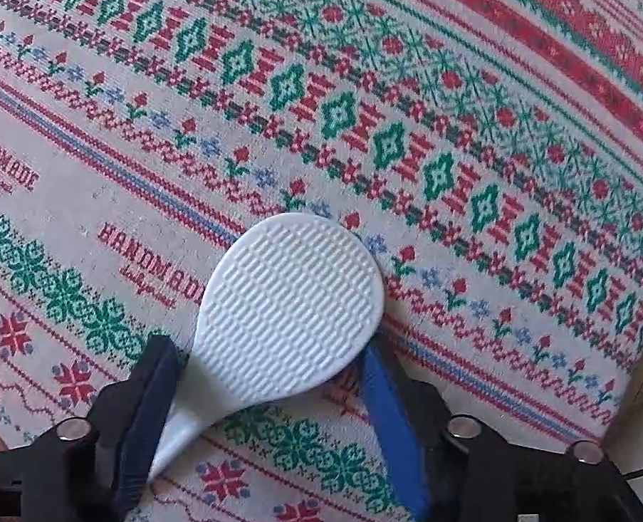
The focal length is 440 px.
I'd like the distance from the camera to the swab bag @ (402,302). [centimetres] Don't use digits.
not visible

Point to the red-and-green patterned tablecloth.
(339,30)

